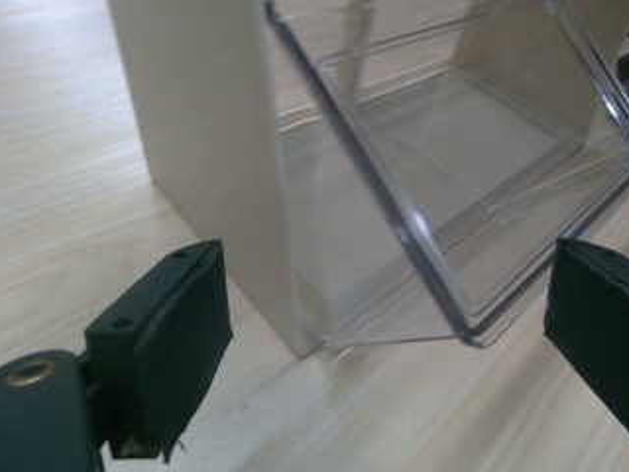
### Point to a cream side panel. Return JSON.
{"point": [209, 148]}

